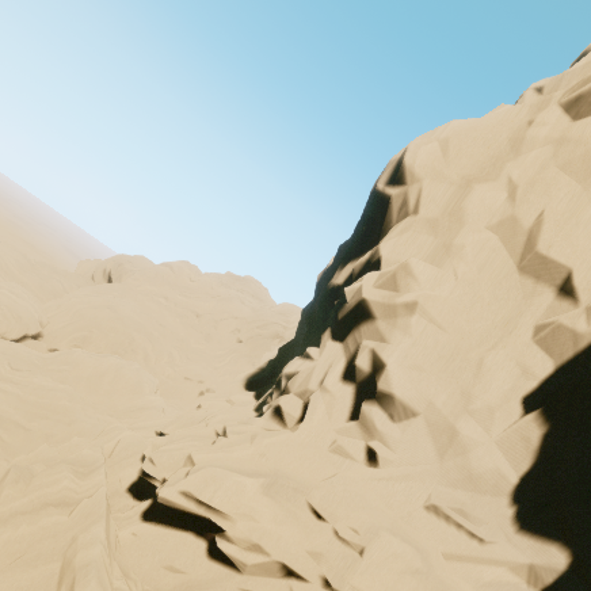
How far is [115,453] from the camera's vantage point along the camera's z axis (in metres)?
14.2

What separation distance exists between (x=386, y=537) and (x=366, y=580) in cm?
119

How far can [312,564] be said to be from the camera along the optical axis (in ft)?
33.8

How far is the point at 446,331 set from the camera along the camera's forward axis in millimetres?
10968

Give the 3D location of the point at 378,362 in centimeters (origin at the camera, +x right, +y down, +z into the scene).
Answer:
(218, 182, 1126)

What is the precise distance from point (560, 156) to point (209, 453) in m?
11.9

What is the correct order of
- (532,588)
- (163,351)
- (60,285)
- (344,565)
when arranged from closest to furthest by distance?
1. (344,565)
2. (532,588)
3. (163,351)
4. (60,285)

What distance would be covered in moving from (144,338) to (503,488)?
35944mm

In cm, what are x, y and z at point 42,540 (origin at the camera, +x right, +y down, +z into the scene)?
(-639, 621, 1036)

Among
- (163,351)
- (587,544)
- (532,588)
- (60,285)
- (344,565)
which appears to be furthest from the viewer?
(60,285)

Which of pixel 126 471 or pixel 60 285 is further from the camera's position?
pixel 60 285

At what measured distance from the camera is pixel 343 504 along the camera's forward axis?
35.5 feet

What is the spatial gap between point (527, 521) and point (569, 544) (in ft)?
4.26

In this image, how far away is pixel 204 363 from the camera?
143 ft

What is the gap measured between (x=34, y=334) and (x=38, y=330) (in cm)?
48

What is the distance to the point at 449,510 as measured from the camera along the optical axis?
1104 centimetres

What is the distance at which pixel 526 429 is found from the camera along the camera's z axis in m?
10.5

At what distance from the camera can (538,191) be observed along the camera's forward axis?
438 inches

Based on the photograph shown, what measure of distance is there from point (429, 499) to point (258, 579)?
4964 mm

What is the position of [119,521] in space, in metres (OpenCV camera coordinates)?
(-4.97, 6.42, 11.67)

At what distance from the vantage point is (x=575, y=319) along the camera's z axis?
10.2m

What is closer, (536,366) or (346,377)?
(536,366)

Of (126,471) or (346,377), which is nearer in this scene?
(346,377)
